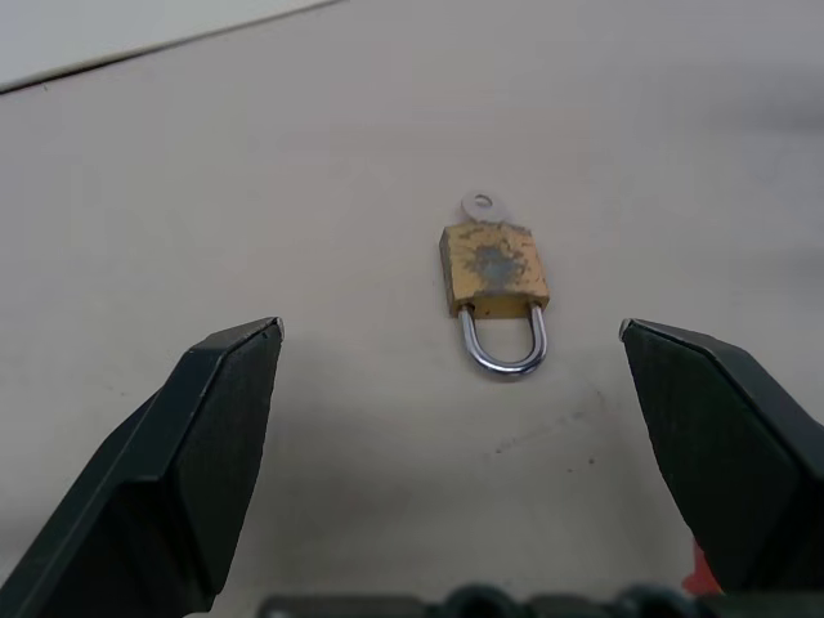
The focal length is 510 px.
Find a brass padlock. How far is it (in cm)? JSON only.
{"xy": [493, 269], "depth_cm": 12.4}
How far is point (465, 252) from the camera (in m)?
0.126
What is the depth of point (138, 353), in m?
0.112
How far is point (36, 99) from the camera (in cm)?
15.8
